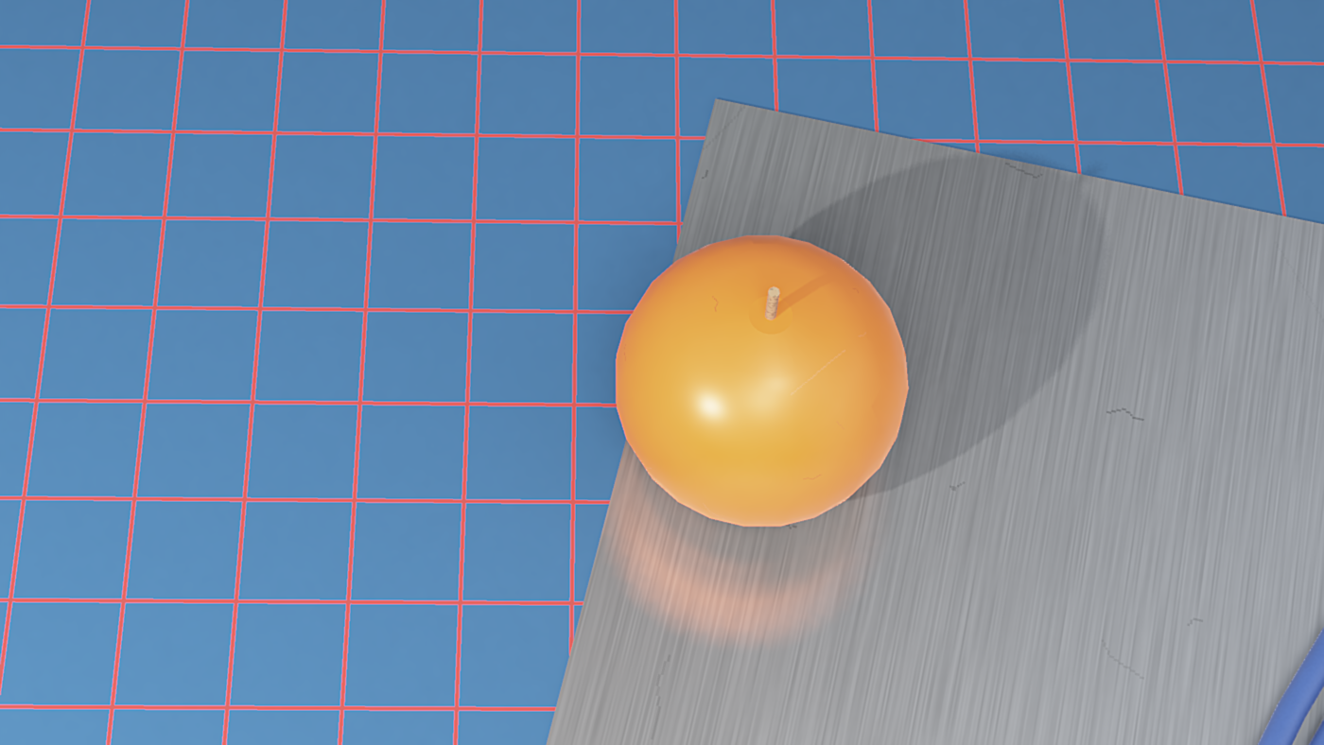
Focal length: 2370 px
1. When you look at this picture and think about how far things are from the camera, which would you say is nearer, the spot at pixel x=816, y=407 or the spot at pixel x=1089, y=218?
The spot at pixel x=816, y=407
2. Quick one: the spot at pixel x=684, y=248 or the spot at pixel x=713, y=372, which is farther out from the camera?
The spot at pixel x=684, y=248
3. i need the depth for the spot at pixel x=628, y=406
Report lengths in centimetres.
Approximately 53 centimetres
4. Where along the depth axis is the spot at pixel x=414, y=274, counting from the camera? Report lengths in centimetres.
Approximately 59 centimetres
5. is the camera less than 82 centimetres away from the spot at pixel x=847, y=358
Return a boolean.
True
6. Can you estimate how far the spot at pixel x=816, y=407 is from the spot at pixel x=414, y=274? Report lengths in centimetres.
Approximately 13 centimetres
